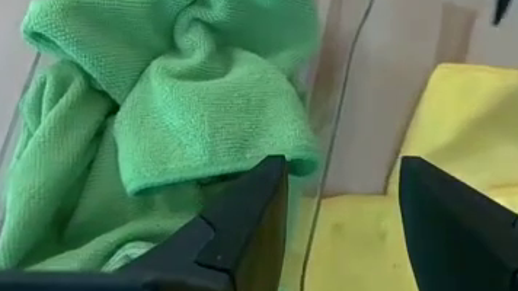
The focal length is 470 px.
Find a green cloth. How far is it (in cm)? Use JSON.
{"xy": [162, 106], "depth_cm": 23.7}
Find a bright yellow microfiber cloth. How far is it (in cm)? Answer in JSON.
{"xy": [482, 131], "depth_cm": 35.5}
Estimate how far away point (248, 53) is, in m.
0.274
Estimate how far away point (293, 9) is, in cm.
28.0
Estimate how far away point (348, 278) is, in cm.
33.2
